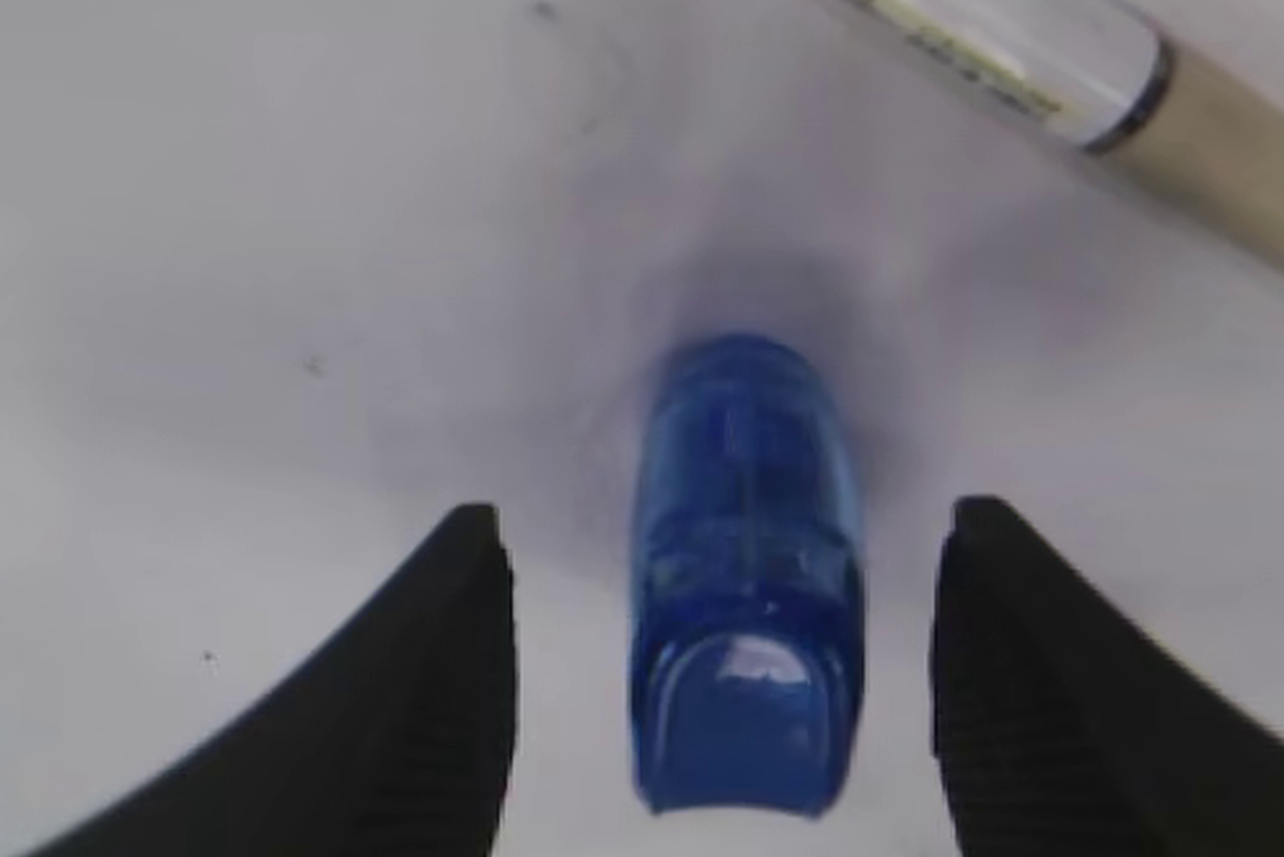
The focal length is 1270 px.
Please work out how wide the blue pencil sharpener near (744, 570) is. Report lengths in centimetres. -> 1.9
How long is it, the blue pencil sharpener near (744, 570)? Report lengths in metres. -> 0.043
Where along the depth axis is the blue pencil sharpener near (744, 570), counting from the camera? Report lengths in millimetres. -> 99
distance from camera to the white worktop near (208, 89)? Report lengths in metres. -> 0.115
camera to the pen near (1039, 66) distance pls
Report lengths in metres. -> 0.104
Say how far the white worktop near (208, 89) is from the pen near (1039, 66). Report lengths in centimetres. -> 7.3
